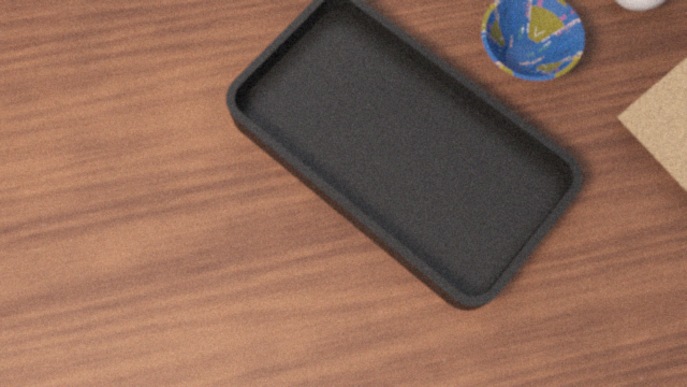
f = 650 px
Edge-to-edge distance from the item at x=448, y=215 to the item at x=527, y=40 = 22 mm
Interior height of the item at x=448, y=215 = 22 mm
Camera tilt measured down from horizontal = 73 deg
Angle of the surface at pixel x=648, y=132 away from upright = 40 deg
